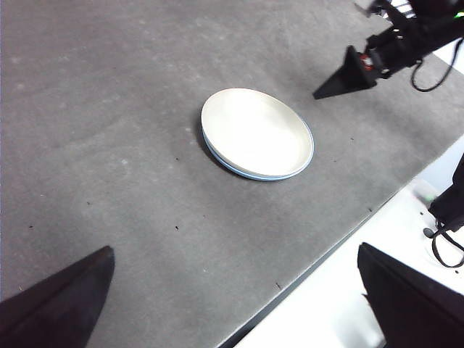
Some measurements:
Q: how far are the fingertips from the blue plate at (246, 173)? A rough figure will do. Reply in plain English. The gap from the gripper tips to the blue plate at (246, 173) is around 0.41m.
